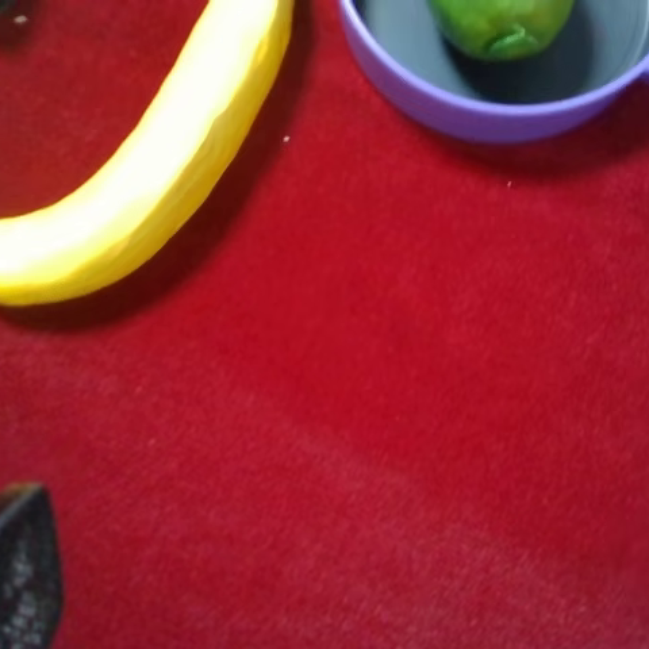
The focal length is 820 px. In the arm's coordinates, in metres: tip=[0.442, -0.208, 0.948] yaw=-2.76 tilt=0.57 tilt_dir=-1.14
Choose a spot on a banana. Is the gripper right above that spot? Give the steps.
Banana: pixel (54, 253)
Spot straight below the gripper: (351, 490)
Offset right in the image ≈ -0.111 m
Offset up in the image ≈ 0.088 m
Image right, in the arm's axes = (cos(yaw), sin(yaw)) = (cos(-2.76), sin(-2.76)) = (-0.928, -0.372)
Image up, in the arm's axes = (-sin(yaw), cos(yaw)) = (0.372, -0.928)
Move = offset right × image right + offset up × image up = -0.111 × (-0.928, -0.372) + 0.088 × (0.372, -0.928) = (0.136, -0.040) m
Goal = tip + move = (0.442, -0.208) + (0.136, -0.040) = (0.578, -0.248) m
Distance to move = √(0.136² + (-0.040)²) = 0.142 m
Lined up (within 0.02 m)? 0.142 ≥ 0.02, so no
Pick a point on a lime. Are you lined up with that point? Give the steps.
Lime: pixel (490, 30)
Spot straight below the gripper: (351, 490)
Offset right in the image ≈ 0.053 m
Offset up in the image ≈ 0.175 m
Image right, in the arm's axes = (cos(yaw), sin(yaw)) = (cos(-2.76), sin(-2.76)) = (-0.928, -0.372)
Image up, in the arm's axes = (-sin(yaw), cos(yaw)) = (0.372, -0.928)
Move = offset right × image right + offset up × image up = 0.053 × (-0.928, -0.372) + 0.175 × (0.372, -0.928) = (0.016, -0.182) m
Goal = tip + move = (0.442, -0.208) + (0.016, -0.182) = (0.458, -0.390) m
Distance to move = √(0.016² + (-0.182)²) = 0.183 m
Lined up (within 0.02 m)? 0.183 ≥ 0.02, so no
